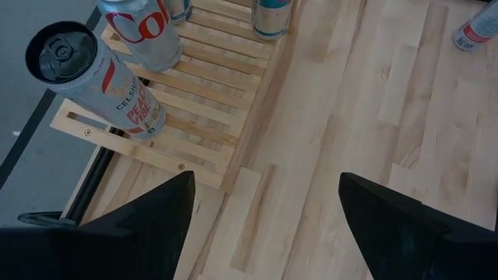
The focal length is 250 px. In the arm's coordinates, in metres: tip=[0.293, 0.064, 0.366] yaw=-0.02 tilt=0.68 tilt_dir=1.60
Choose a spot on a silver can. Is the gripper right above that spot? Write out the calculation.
Silver can: at (179, 14)
Spot straight below the gripper: (264, 218)
Error right in the picture ≈ -0.119 m
Error up in the picture ≈ 0.273 m
Picture right, in the arm's axes = (cos(yaw), sin(yaw)) = (cos(-0.02), sin(-0.02)) = (1.000, -0.020)
Picture up, in the arm's axes = (-sin(yaw), cos(yaw)) = (0.020, 1.000)
Move = error right · picture right + error up · picture up = -0.119 · (1.000, -0.020) + 0.273 · (0.020, 1.000) = (-0.114, 0.275) m
Target = tip + move = (0.293, 0.064) + (-0.114, 0.275) = (0.179, 0.339) m
Distance to move = √((-0.114)² + 0.275²) = 0.298 m
Lined up (within 0.02 m)? 0.298 ≥ 0.02, so no
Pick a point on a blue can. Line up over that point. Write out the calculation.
Blue can: at (268, 22)
Spot straight below the gripper: (264, 218)
Error right in the picture ≈ 0.007 m
Error up in the picture ≈ 0.240 m
Picture right, in the arm's axes = (cos(yaw), sin(yaw)) = (cos(-0.02), sin(-0.02)) = (1.000, -0.020)
Picture up, in the arm's axes = (-sin(yaw), cos(yaw)) = (0.020, 1.000)
Move = error right · picture right + error up · picture up = 0.007 · (1.000, -0.020) + 0.240 · (0.020, 1.000) = (0.012, 0.240) m
Target = tip + move = (0.293, 0.064) + (0.012, 0.240) = (0.305, 0.304) m
Distance to move = √(0.012² + 0.240²) = 0.240 m
Lined up already (within 0.02 m)? 0.240 ≥ 0.02, so no
